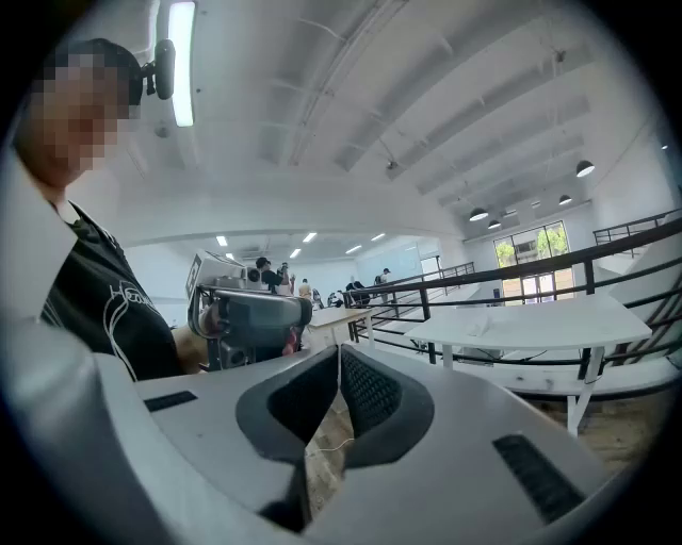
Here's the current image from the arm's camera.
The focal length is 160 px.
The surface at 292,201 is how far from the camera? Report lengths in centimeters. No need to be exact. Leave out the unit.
270
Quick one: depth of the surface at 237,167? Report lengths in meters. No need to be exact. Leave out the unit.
2.23
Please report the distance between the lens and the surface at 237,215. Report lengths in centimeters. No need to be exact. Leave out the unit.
223
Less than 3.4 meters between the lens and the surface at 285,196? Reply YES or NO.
YES.
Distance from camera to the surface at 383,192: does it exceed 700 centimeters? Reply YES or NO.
NO.
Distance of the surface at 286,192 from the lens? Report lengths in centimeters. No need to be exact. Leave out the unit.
266
